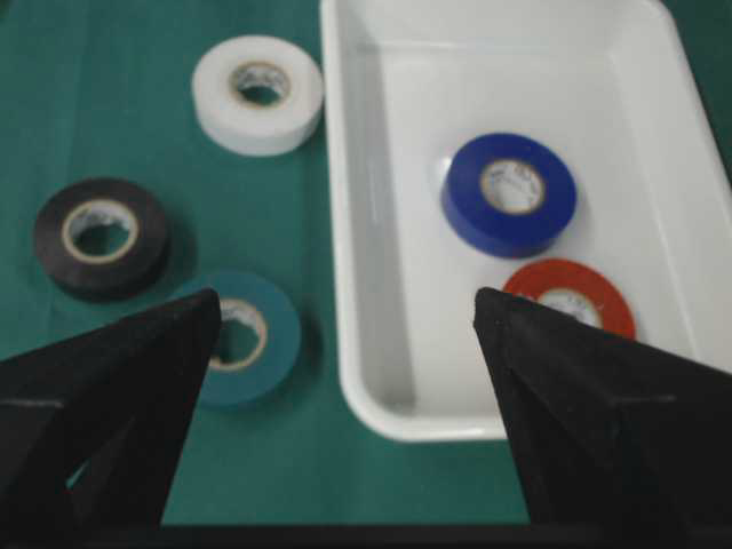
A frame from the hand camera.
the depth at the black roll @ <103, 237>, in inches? about 15.6 inches
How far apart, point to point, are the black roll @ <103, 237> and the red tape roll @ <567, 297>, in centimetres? about 24.8 centimetres
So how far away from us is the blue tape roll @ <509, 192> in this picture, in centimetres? about 42.8 centimetres
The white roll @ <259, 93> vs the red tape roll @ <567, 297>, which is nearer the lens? the red tape roll
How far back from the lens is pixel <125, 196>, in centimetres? about 38.9 centimetres
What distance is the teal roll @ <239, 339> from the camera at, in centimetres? about 37.9 centimetres
